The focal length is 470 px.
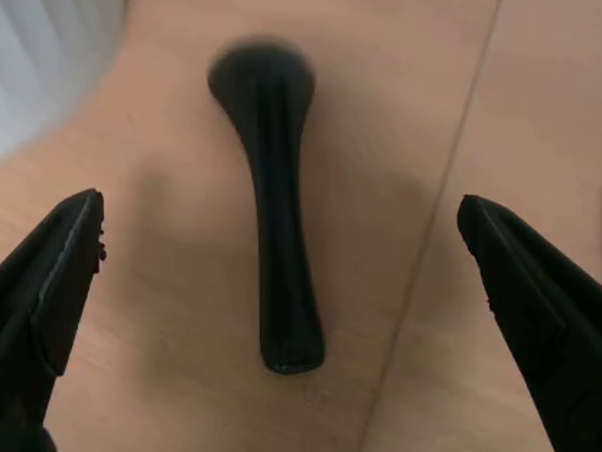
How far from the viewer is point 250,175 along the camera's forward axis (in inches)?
7.96

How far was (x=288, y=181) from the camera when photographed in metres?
0.19

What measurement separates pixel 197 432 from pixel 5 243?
101 mm

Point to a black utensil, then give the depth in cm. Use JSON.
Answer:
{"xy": [277, 249], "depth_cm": 17.6}

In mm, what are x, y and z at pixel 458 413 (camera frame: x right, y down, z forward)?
(53, 64, 169)

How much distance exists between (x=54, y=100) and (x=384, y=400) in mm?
187

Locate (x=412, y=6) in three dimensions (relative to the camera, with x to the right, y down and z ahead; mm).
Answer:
(62, -125, 275)

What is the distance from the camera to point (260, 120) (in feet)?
0.65

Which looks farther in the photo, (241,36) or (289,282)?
(241,36)

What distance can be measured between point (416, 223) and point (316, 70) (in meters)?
0.09

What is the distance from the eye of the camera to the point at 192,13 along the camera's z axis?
0.804ft

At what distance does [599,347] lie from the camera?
0.08 meters

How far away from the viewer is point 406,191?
210 millimetres

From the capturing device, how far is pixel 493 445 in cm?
16.7

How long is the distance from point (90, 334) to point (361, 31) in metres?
0.20

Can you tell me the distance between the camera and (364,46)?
253 mm

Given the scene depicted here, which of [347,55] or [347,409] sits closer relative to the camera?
[347,409]
